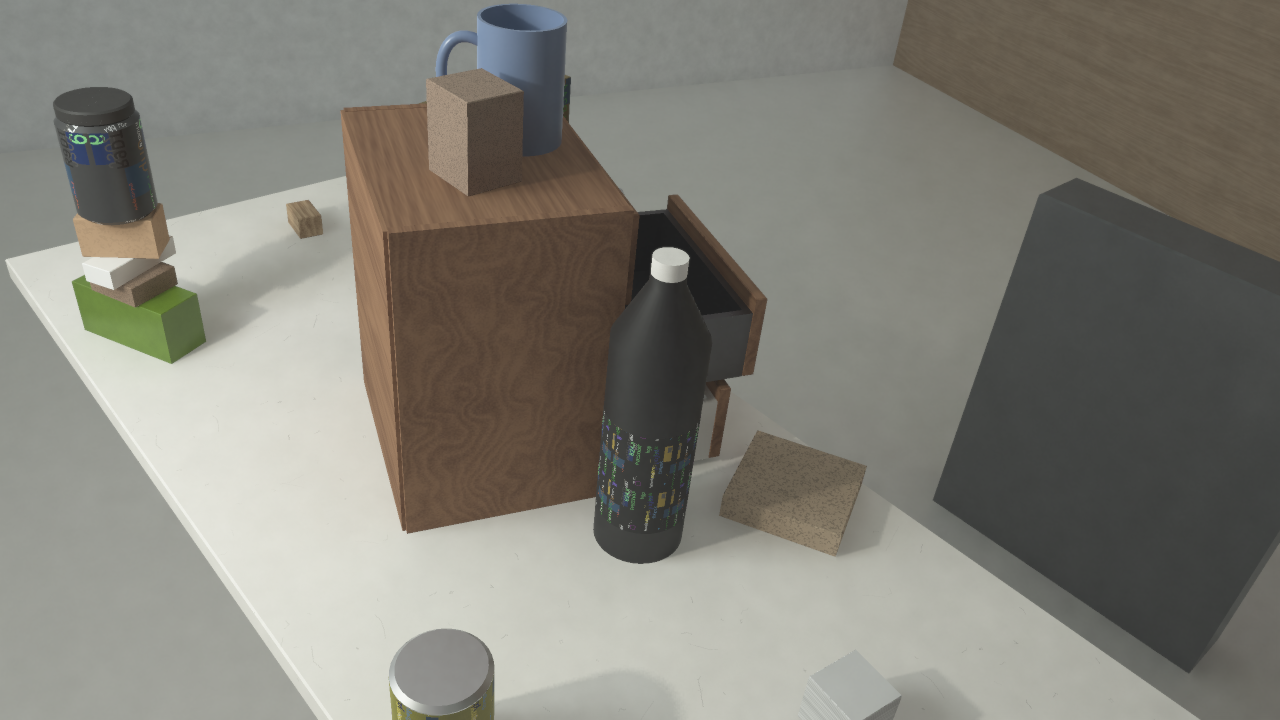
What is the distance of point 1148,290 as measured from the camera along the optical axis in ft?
6.136

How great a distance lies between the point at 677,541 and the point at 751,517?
84mm

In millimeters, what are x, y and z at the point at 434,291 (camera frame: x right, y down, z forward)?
(-168, -56, 825)

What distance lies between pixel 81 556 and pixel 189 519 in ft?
4.418

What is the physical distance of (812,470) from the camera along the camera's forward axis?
1051 mm

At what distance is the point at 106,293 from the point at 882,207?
3062 mm

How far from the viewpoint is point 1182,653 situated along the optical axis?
2.068 metres

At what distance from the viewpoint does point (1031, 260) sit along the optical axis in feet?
6.658

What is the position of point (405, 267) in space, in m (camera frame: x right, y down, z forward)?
(-0.186, -0.073, 0.803)

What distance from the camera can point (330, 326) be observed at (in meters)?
1.237

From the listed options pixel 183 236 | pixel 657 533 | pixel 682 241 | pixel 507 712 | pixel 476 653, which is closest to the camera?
pixel 476 653

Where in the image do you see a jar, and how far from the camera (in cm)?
(105, 155), 102.2 cm

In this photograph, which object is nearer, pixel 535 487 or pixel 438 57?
pixel 438 57

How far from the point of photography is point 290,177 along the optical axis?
11.569 ft

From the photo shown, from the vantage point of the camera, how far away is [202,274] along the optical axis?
130.6 cm

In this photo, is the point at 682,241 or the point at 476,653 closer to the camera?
the point at 476,653

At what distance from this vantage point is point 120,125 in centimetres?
102.0

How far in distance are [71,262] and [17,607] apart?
3.304ft

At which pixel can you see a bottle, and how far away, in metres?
[651,415], 0.859 metres
